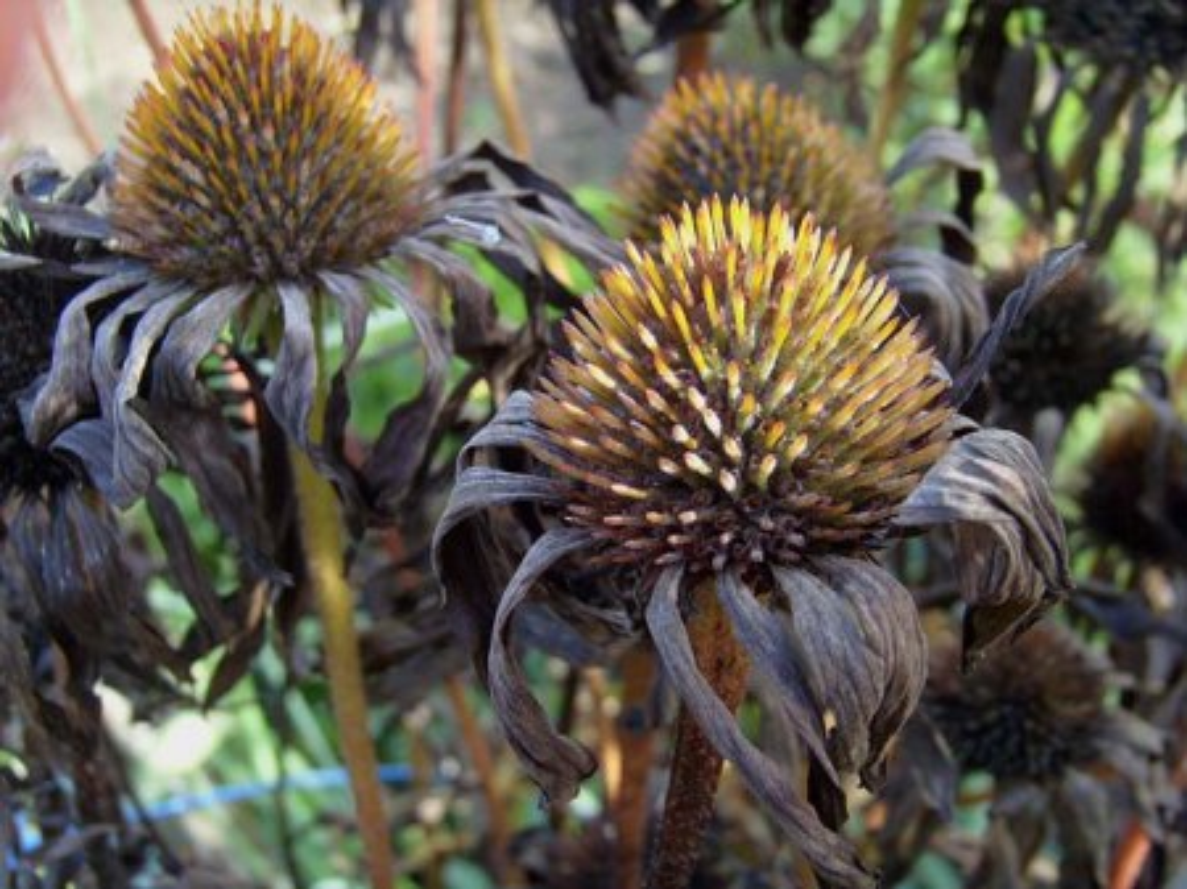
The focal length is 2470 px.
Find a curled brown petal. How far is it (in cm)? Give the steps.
Pixel: (513, 684)
Edge pixels: (528, 550), (547, 800)
Apparent size = sqrt((547 - 528)^2 + (800 - 550)^2) = 251 px
Actual size: about 2.1 cm
Depth = focal length * actual size / apparent size = 2470 * 2.1 / 251 = 20.7 cm
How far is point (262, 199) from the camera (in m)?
0.249
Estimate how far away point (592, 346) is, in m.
0.213
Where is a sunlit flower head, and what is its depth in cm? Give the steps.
Pixel: (753, 162)
Edge pixels: (639, 138), (884, 188)
Apparent size = sqrt((884 - 639)^2 + (188 - 138)^2) = 250 px
Actual size: about 2.8 cm
Depth = focal length * actual size / apparent size = 2470 * 2.8 / 250 = 27.7 cm
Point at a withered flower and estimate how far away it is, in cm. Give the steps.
Pixel: (747, 494)
Edge pixels: (578, 315), (921, 684)
Apparent size = sqrt((921 - 578)^2 + (684 - 315)^2) = 504 px
Actual size: about 4.2 cm
Depth = focal length * actual size / apparent size = 2470 * 4.2 / 504 = 20.6 cm
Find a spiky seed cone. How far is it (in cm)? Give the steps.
Pixel: (742, 399)
Edge pixels: (542, 420), (943, 383)
Apparent size = sqrt((943 - 542)^2 + (420 - 383)^2) = 403 px
Actual size: about 3.4 cm
Depth = focal length * actual size / apparent size = 2470 * 3.4 / 403 = 20.8 cm
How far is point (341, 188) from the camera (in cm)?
25.2
